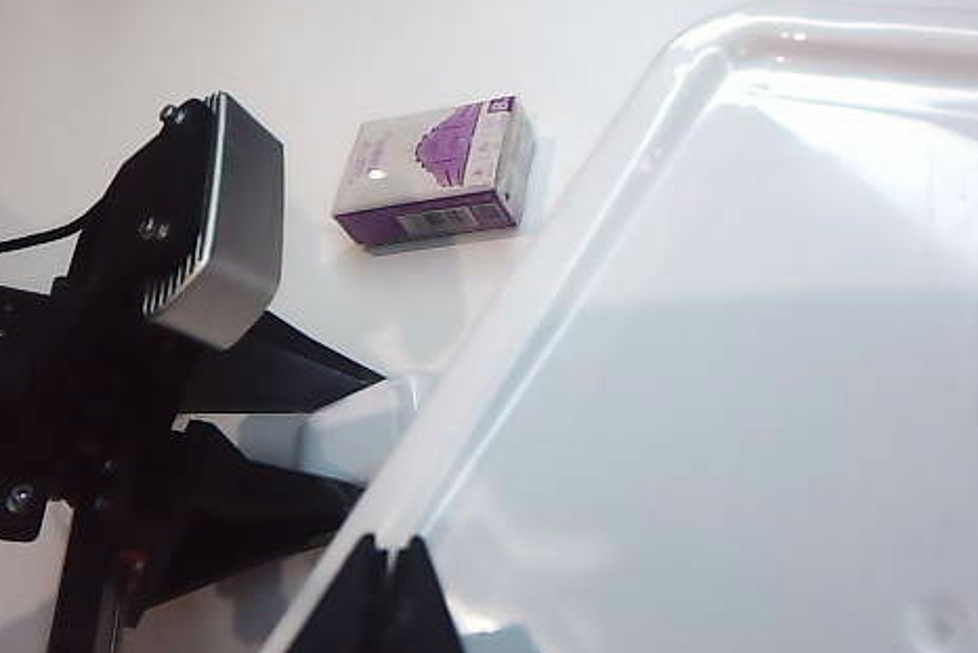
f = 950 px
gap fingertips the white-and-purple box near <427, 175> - 29 cm
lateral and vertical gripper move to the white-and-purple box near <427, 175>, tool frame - left 2 cm, then down 11 cm
